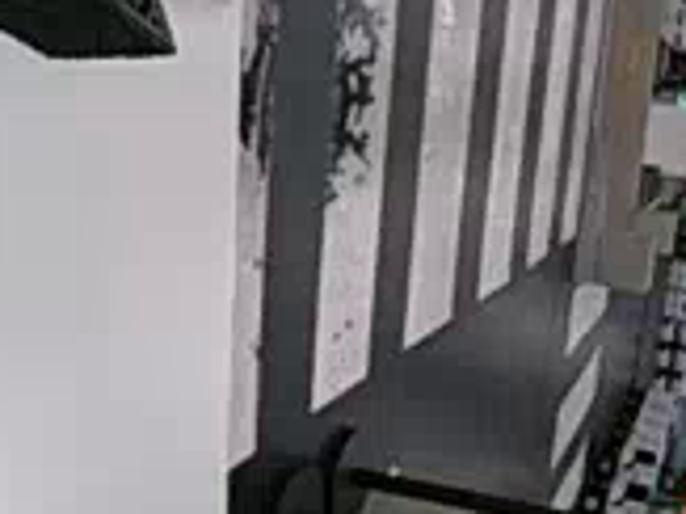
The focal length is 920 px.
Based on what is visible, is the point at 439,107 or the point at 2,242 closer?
the point at 2,242

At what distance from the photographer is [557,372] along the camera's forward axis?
6.563 meters

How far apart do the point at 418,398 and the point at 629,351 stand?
28.569ft

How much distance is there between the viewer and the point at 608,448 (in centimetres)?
1031.4

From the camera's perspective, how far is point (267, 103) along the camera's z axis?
88.45 inches

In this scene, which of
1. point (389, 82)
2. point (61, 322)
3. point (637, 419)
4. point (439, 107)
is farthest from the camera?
point (637, 419)

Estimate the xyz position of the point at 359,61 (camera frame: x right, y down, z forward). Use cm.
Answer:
(5.9, -56.2, 268.0)

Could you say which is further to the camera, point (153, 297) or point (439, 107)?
point (439, 107)

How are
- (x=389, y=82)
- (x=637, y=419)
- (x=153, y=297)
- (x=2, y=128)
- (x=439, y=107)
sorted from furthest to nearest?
(x=637, y=419)
(x=439, y=107)
(x=389, y=82)
(x=153, y=297)
(x=2, y=128)

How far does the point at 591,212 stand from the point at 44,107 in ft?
21.041

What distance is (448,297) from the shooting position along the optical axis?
378.0 centimetres

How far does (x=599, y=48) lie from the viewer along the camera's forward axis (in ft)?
20.235

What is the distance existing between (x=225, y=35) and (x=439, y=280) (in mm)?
3060

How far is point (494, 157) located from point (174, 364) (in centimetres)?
359.8

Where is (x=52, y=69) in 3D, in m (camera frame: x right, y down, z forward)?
(-0.152, -0.100, 0.526)

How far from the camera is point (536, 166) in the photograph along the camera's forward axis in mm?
4915

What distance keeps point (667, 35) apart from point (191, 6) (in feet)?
28.794

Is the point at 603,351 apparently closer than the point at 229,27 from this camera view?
No

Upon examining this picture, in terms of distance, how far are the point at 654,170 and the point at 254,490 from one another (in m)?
7.467

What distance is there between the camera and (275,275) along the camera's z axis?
2420 mm

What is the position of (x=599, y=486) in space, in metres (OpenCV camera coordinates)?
(2.688, 2.413, 9.210)

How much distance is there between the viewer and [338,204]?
2.685 m

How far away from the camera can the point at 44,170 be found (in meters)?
0.530
